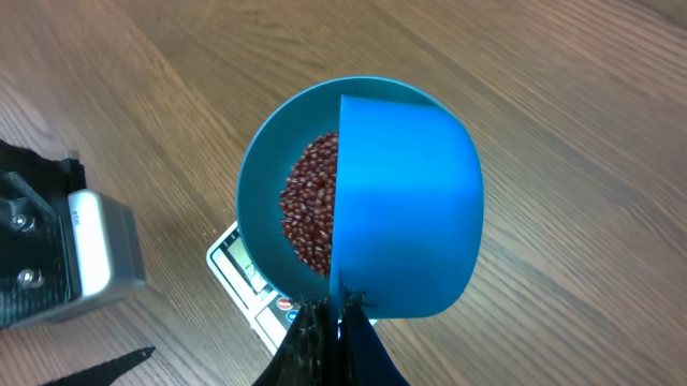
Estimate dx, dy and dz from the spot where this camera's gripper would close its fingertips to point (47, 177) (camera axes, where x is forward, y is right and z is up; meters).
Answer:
(0.035, -0.110, 0.040)

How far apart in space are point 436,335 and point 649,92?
0.962 feet

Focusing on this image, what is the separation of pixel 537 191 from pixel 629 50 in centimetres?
16.5

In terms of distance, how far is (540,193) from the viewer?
0.311m

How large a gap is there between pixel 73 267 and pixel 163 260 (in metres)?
0.252

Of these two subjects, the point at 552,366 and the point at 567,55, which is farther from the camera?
the point at 567,55

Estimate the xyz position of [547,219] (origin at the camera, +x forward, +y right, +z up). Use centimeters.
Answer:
(30.5, 18.2, -2.5)

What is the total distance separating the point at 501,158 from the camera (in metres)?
0.323

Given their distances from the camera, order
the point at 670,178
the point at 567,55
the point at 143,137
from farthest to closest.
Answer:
the point at 143,137, the point at 567,55, the point at 670,178

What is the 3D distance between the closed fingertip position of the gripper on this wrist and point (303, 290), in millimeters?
159

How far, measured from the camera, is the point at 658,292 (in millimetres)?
279

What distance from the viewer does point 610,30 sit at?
1.097 feet

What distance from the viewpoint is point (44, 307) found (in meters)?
0.122

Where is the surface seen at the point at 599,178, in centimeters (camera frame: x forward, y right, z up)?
(30.5, 22.9, 1.1)

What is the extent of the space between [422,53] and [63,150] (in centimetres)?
42.9

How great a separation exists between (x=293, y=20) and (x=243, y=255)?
0.269 meters

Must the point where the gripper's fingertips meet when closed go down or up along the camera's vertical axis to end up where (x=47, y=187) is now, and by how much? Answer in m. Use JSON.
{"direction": "up", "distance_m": 0.036}

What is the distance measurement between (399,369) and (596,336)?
0.161m

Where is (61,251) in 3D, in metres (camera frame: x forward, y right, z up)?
(0.123, -0.099, -0.021)

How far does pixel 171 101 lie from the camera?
0.400 m

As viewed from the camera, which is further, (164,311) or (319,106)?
(164,311)

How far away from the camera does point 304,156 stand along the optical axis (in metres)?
0.294

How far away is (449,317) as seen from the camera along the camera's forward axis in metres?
0.300

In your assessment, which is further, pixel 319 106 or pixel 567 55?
pixel 567 55

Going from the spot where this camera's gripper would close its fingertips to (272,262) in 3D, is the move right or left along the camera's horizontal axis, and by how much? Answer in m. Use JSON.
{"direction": "left", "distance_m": 0.049}

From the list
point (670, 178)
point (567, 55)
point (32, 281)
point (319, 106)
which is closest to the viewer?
point (32, 281)

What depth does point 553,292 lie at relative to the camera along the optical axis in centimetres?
29.1
